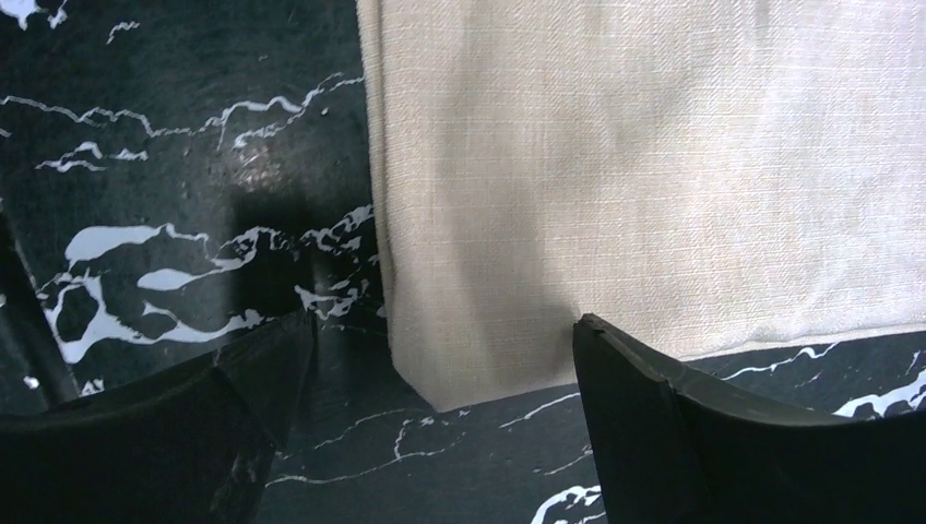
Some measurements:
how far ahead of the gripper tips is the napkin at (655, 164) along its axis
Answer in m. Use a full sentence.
Measured along the approach axis, the fingertips are short of the napkin at (655, 164) by 0.041 metres.
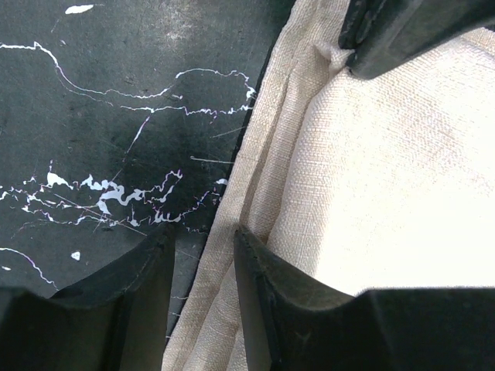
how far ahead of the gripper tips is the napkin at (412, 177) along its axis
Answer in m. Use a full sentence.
Measured along the approach axis, the fingertips are short of the napkin at (412, 177) by 0.011 metres.
